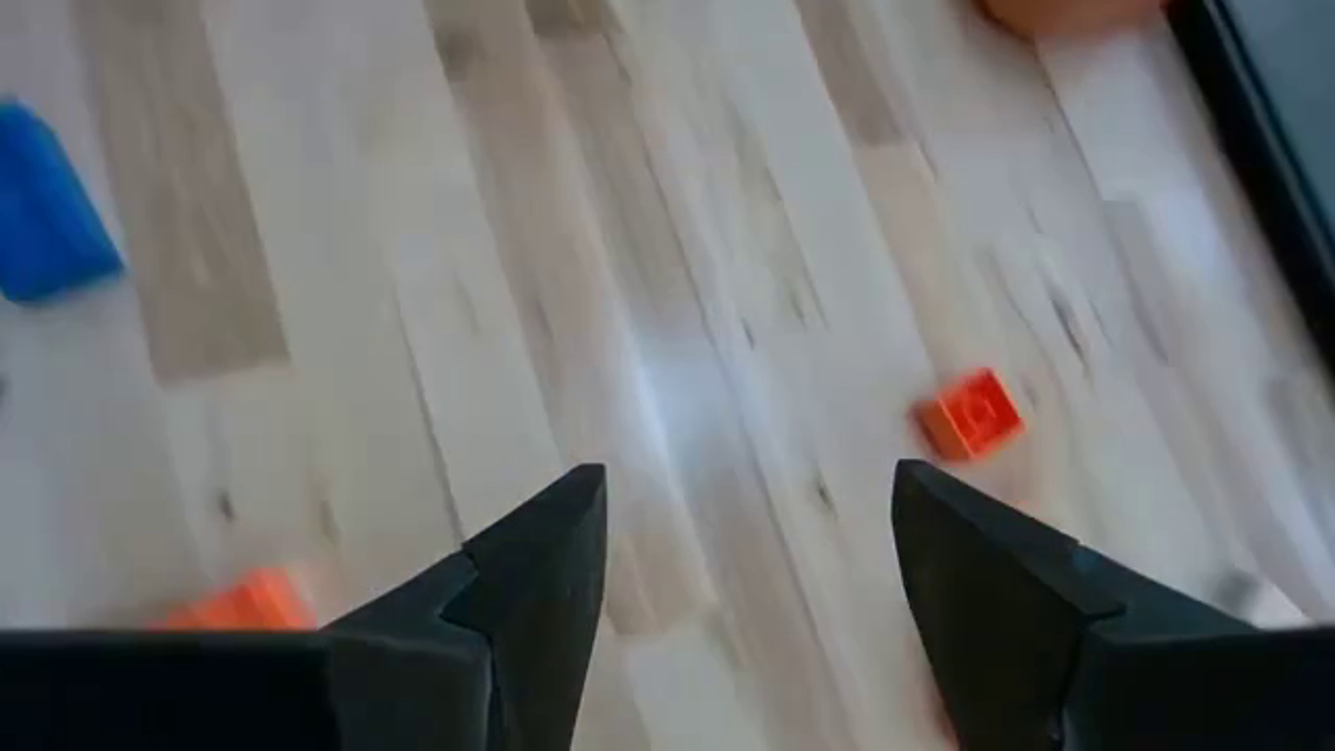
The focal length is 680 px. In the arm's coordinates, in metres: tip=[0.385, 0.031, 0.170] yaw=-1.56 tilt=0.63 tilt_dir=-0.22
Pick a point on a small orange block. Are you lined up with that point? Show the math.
Small orange block: pixel (973, 414)
Where the gripper would land if lowered vertically: (637, 531)
Gap right in the image ≈ 0.144 m
Gap up in the image ≈ 0.051 m
Image right, in the arm's axes = (cos(yaw), sin(yaw)) = (cos(-1.56), sin(-1.56)) = (0.011, -1.000)
Image up, in the arm's axes = (-sin(yaw), cos(yaw)) = (1.000, 0.011)
Move = gap right × image right + gap up × image up = 0.144 × (0.011, -1.000) + 0.051 × (1.000, 0.011) = (0.053, -0.143) m
New position = tip + move = (0.385, 0.031) + (0.053, -0.143) = (0.438, -0.112) m
Length of the move = √(0.053² + (-0.143)²) = 0.153 m
Lined up (within 0.02 m)? 0.153 ≥ 0.02, so no
